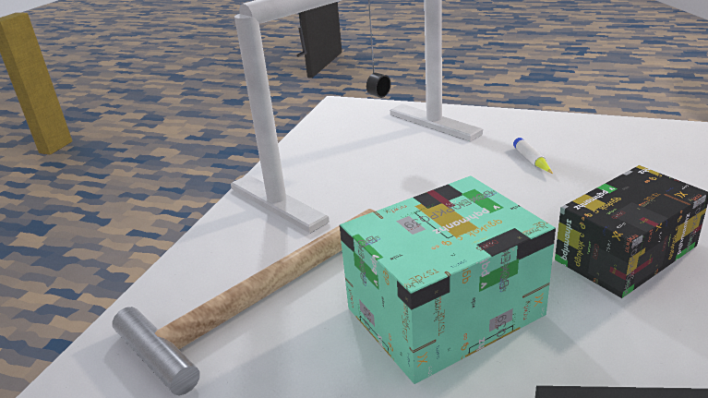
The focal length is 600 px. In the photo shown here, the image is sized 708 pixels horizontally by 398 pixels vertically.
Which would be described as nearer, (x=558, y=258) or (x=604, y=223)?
(x=604, y=223)

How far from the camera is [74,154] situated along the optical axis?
8.698 ft

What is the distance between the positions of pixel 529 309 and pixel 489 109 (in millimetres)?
496

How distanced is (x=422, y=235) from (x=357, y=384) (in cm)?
13.4

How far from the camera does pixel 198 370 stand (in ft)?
1.67

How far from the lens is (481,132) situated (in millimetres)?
878

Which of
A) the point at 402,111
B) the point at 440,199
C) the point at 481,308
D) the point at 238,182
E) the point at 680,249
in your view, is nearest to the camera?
the point at 481,308

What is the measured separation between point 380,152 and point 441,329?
416 mm

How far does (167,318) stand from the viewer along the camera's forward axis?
0.59m

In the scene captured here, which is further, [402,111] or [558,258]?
[402,111]

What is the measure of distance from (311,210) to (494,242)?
0.930 ft

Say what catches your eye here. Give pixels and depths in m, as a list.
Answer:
- cap (378, 85): 0.809 m
- box (446, 273): 0.461 m
- hammer (214, 313): 0.562 m

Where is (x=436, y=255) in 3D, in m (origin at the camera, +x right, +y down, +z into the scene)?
(0.066, 0.045, 0.482)

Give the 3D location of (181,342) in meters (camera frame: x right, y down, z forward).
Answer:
(-0.153, 0.127, 0.543)

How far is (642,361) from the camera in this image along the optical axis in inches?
19.54

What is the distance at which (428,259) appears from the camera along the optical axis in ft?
1.57

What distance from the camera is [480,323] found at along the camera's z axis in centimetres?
50.6

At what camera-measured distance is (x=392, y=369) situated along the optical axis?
0.51 meters
